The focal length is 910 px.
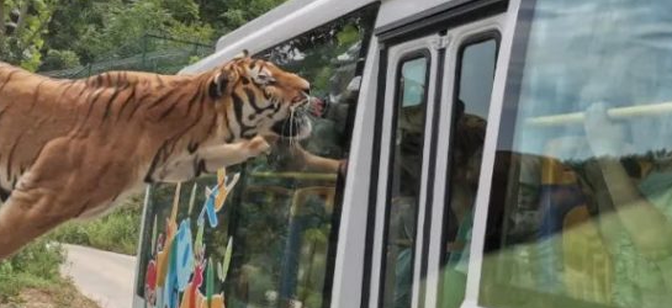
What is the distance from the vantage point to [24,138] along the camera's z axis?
2275 mm

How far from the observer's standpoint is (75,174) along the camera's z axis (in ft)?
7.51

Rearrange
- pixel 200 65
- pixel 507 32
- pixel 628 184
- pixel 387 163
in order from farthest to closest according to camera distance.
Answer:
pixel 200 65 > pixel 387 163 > pixel 507 32 > pixel 628 184

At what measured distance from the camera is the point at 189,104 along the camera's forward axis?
241 cm

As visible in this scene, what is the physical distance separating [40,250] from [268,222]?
2.36ft

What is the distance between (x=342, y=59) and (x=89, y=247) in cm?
96

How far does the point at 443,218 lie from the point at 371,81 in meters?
0.47

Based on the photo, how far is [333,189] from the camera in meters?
2.46

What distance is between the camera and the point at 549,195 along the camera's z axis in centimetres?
183

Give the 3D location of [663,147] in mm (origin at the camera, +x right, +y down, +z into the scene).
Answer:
(564, -10, 1635)

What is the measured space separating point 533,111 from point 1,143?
130cm

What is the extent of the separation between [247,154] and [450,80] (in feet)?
2.09

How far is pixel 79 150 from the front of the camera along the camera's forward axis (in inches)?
90.0

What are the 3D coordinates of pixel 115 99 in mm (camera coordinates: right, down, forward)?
(-577, -145, 2339)

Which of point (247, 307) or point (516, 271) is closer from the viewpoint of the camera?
point (516, 271)

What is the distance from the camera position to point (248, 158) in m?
2.56

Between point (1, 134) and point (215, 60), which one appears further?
point (215, 60)

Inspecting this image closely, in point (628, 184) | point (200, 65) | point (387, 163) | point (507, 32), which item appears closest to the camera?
point (628, 184)

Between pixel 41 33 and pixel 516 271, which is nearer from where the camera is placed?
pixel 516 271

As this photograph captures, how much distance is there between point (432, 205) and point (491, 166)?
0.80 feet

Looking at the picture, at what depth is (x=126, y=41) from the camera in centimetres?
267

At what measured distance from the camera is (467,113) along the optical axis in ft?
7.06

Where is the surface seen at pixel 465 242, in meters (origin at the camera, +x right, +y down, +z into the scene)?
(0.29, 0.20, 2.09)
